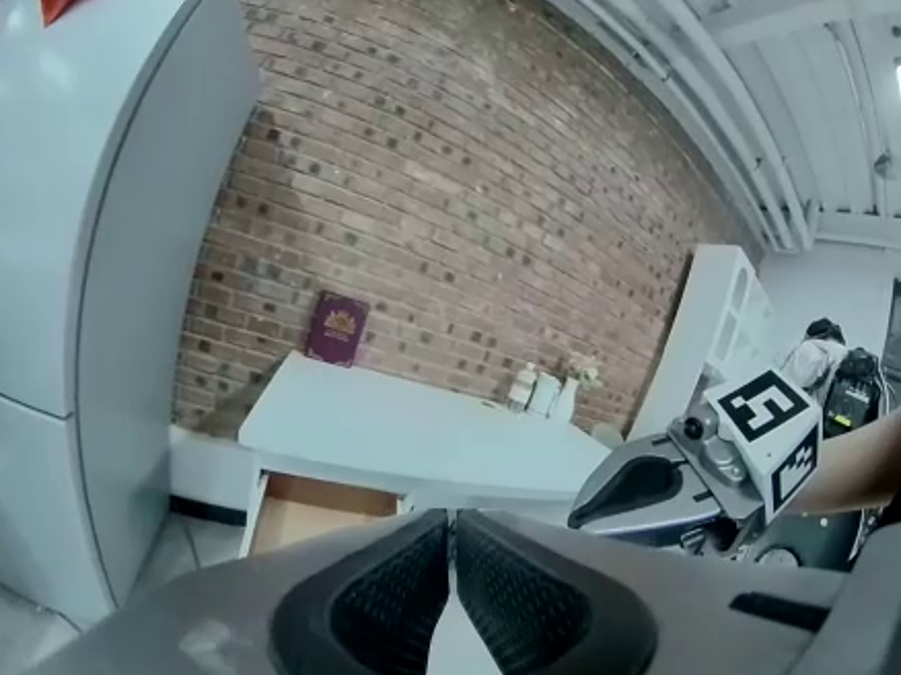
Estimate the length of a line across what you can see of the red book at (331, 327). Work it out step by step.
Actual span ≈ 16.3 cm
Edge pixels: (311, 321), (360, 337)
Apparent span = sqrt((360 - 311)^2 + (337 - 321)^2) = 52 px
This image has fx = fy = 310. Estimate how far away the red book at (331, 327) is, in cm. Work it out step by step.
Depth = focal length * actual span / apparent span = 310 * 16.3 / 52 = 97.2 cm
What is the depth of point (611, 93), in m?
1.10
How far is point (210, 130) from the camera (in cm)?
52.5
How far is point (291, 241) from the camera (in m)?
0.88
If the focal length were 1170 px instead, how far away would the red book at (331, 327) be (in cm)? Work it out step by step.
Depth = focal length * actual span / apparent span = 1170 * 16.3 / 52 = 366.8 cm
